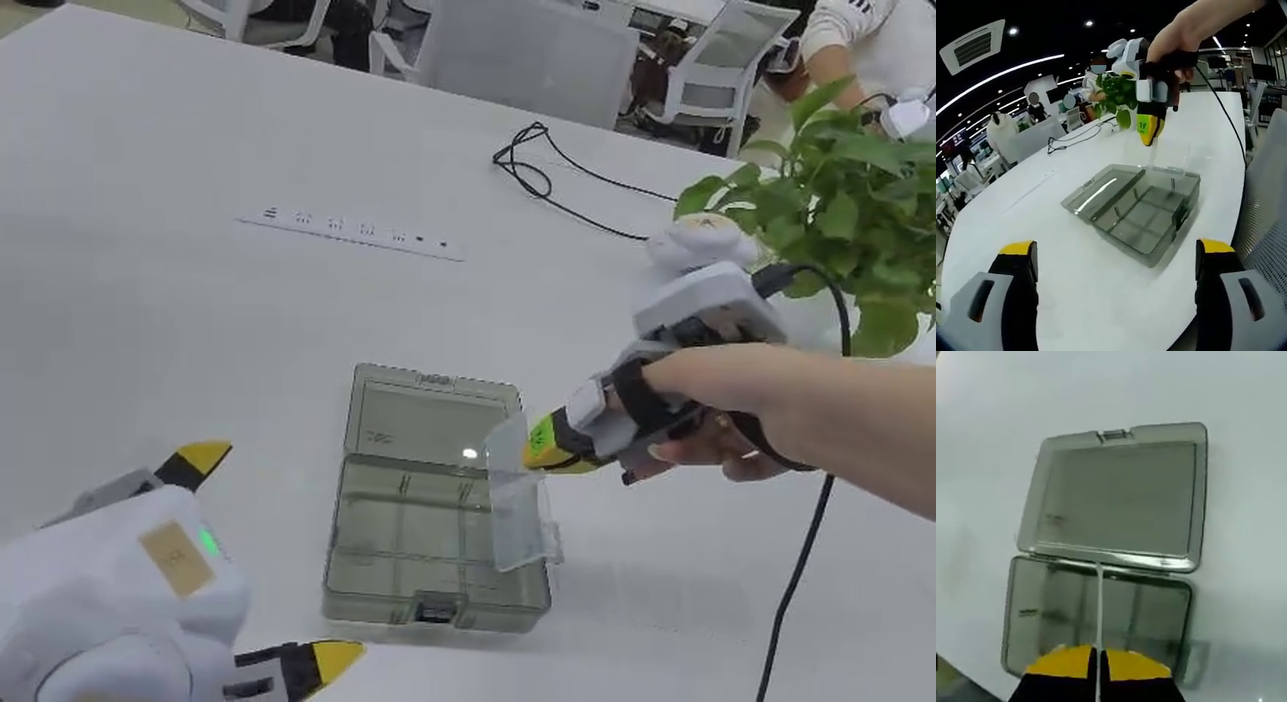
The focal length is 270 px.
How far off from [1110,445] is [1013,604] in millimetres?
170

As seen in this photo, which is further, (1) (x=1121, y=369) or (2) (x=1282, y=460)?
(1) (x=1121, y=369)

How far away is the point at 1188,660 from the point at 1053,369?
15.00 inches

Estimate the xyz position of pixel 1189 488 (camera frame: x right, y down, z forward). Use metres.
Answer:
(0.058, -0.029, 0.195)

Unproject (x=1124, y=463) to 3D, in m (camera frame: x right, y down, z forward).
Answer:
(0.011, -0.053, 0.225)

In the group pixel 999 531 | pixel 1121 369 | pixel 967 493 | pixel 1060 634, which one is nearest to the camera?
pixel 1060 634

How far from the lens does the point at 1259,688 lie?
0.546ft

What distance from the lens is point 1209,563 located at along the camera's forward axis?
20.6 cm

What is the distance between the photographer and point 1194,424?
19.5 cm

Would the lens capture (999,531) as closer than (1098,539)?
No

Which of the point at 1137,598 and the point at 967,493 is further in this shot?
the point at 967,493

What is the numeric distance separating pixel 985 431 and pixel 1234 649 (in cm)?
42.6

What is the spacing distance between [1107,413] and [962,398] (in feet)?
1.20

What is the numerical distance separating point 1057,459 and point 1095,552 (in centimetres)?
10.4

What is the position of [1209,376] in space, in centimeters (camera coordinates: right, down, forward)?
(9.9, -14.9, 22.9)

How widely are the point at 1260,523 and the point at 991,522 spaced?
30.1 cm

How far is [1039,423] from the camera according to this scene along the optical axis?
0.32m

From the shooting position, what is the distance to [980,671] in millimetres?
299

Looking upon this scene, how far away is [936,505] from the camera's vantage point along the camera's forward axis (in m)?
0.40

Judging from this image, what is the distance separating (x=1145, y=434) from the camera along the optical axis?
0.22 metres

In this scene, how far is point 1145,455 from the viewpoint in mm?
217

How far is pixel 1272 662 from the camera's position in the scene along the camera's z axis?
0.548 feet

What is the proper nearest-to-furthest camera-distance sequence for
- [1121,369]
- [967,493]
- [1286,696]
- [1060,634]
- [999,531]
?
[1286,696]
[1060,634]
[1121,369]
[999,531]
[967,493]
